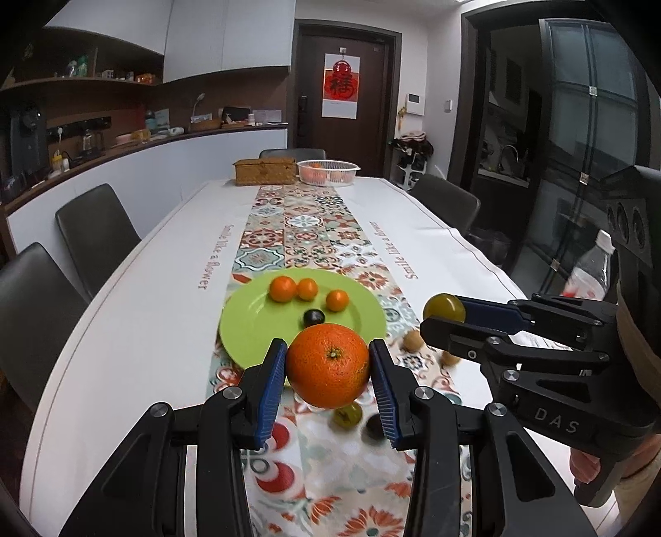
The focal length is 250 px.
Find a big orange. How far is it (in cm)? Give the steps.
Pixel: (329, 365)
Opposite edges: (285, 364), (368, 367)
Apparent size = √((368 - 285)² + (367 - 364)²) = 83 px
Actual size ≈ 3.7 cm
Distance = focal length × actual size / apparent size = 250 × 3.7 / 83 = 11.1 cm
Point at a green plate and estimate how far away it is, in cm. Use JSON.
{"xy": [248, 326], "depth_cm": 32.1}
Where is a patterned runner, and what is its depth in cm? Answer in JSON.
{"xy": [305, 231], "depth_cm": 59.9}
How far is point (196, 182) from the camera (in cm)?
172.1
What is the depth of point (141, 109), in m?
1.356
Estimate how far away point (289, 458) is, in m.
0.194
